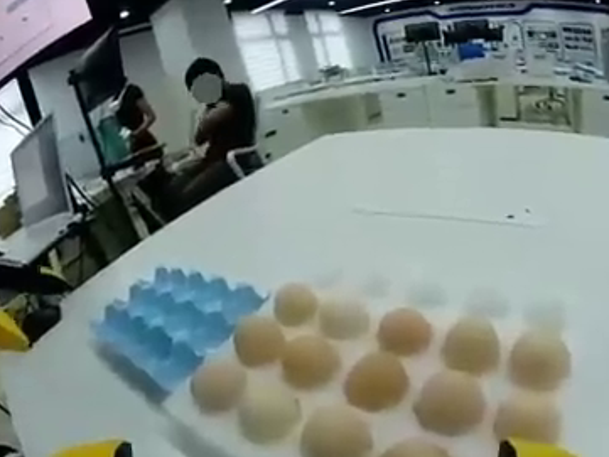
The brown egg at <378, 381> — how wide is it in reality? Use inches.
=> 1.7in
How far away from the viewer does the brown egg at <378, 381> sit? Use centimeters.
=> 22.8cm
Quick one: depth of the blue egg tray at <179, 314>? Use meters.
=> 0.373m
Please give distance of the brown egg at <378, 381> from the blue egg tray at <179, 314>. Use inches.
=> 9.5in
